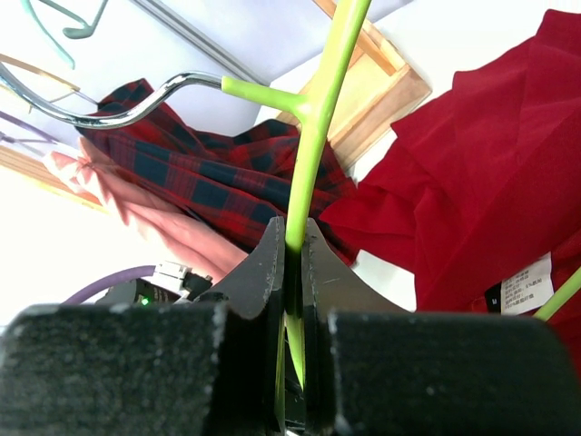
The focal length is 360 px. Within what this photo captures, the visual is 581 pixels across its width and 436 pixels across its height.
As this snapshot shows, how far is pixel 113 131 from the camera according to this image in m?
0.390

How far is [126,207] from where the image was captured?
0.448 metres

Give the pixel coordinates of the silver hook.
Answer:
[136,107]

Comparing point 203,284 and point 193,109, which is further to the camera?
point 193,109

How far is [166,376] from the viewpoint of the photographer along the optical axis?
0.034 m

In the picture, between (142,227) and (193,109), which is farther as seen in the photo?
(193,109)

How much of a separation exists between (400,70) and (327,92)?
0.431 m

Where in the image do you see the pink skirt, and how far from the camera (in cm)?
(154, 232), 45.9 cm

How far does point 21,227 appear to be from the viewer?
691 mm

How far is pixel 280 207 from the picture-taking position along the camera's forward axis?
0.450 meters

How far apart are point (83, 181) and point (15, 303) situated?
0.434 meters

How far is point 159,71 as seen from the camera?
887mm

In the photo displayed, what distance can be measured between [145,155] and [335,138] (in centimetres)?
26.3

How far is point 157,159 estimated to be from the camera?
16.00 inches

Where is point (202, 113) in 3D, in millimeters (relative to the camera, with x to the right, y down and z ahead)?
(-245, -289, 954)

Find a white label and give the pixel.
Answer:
[527,285]

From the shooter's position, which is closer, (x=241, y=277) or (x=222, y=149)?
(x=241, y=277)

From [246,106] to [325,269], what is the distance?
39.46 inches

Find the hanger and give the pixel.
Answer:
(313, 127)

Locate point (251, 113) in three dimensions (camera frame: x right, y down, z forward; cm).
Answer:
(-12.4, -31.2, 103.2)

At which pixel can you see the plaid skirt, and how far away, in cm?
(209, 172), 41.9 cm

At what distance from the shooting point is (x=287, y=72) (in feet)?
2.608
